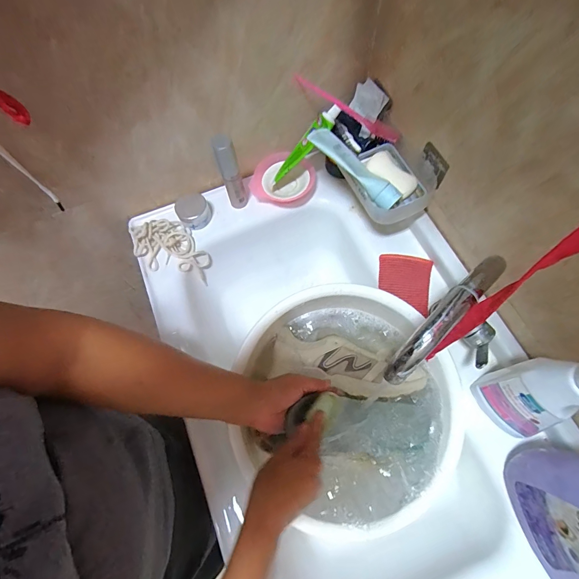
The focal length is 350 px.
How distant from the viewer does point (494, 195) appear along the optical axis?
0.450 meters

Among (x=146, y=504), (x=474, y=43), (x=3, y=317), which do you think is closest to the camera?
(x=3, y=317)

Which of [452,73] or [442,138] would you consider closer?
[452,73]

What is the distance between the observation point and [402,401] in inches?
21.44

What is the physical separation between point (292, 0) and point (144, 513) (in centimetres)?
63.1

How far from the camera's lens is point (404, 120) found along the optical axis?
0.554 meters

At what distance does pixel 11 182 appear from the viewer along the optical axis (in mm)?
513

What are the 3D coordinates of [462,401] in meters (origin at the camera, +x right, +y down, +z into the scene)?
(0.267, 0.173, 0.536)

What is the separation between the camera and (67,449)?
302mm

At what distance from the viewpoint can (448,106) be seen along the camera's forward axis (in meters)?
0.459

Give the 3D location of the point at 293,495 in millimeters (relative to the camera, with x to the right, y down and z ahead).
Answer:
(4, 226, 380)

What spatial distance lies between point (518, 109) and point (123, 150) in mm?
541

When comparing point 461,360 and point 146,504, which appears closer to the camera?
point 146,504

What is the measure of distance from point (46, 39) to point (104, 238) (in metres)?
0.361

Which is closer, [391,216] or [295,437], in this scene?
[295,437]

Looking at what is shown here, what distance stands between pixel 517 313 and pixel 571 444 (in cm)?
17.9

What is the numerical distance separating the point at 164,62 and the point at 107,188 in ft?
0.774

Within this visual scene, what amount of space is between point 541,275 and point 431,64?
311 mm

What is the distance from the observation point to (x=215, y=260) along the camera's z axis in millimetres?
676

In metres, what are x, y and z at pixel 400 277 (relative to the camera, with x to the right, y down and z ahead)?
(0.193, -0.021, 0.601)

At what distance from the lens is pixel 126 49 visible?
1.411ft

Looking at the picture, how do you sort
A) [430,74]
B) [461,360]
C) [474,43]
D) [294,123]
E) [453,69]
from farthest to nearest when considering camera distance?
[294,123] → [461,360] → [430,74] → [453,69] → [474,43]

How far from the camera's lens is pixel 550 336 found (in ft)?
1.483
